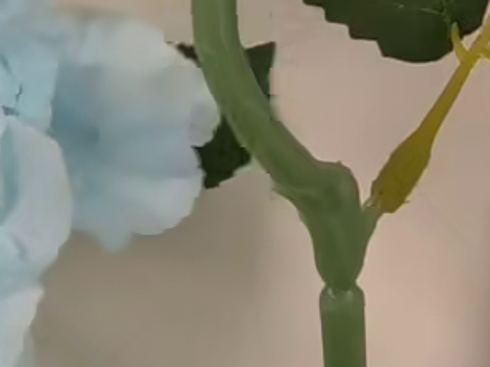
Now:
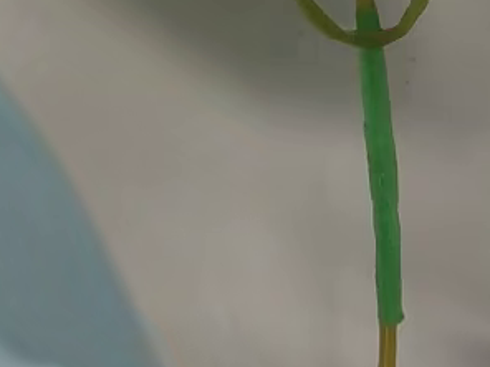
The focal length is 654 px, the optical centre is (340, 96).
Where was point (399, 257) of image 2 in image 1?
out of view
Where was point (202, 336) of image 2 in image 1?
out of view
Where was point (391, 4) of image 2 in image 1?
out of view
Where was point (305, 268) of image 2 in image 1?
out of view
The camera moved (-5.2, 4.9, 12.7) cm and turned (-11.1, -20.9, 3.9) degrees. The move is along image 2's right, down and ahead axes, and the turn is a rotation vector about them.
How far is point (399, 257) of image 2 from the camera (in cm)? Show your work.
Match in image 1: out of view, so can't triangulate
Estimated depth ≈ 13.0 cm
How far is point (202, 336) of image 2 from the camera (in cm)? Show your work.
Match in image 1: out of view, so can't triangulate
Estimated depth ≈ 15.1 cm
